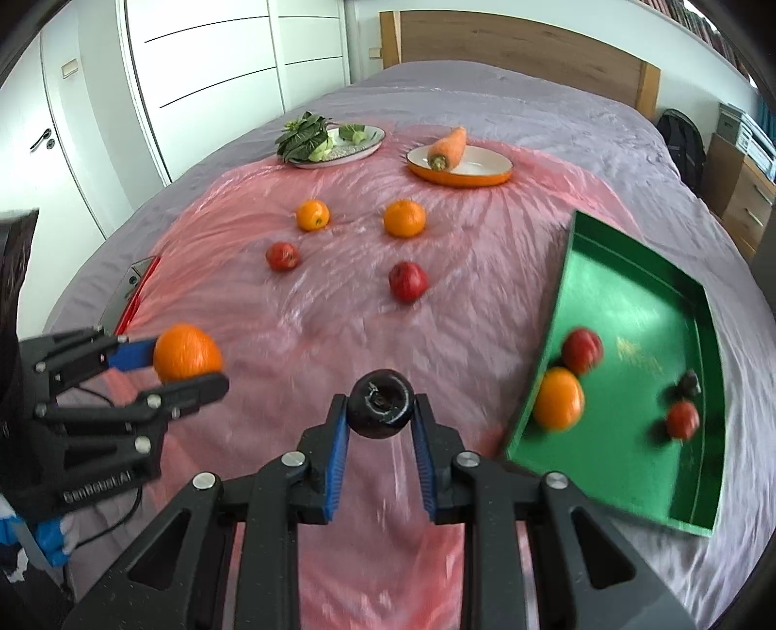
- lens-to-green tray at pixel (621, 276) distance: 0.250 metres.
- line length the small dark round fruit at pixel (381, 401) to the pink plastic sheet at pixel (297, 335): 0.145 metres.
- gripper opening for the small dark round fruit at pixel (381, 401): 0.024 metres.
